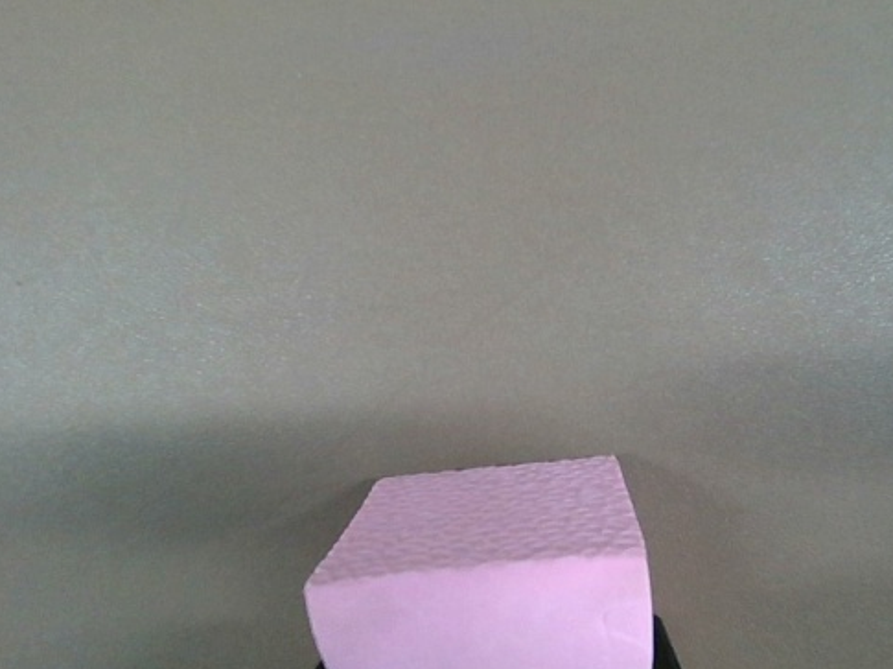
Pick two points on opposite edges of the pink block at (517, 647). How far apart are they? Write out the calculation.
Physical span ≈ 5.6 cm
Endpoints: (327, 665), (651, 635)
Apparent span = √((651 - 327)² + (665 - 635)²) = 325 px
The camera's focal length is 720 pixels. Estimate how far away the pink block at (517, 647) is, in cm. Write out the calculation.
Depth = focal length × physical span / apparent span = 720 × 5.6 / 325 = 12.4 cm
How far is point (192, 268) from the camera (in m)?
0.187
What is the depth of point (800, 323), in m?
0.185
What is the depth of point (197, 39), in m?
0.186
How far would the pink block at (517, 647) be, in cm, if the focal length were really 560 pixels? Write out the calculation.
Depth = focal length × physical span / apparent span = 560 × 5.6 / 325 = 9.6 cm
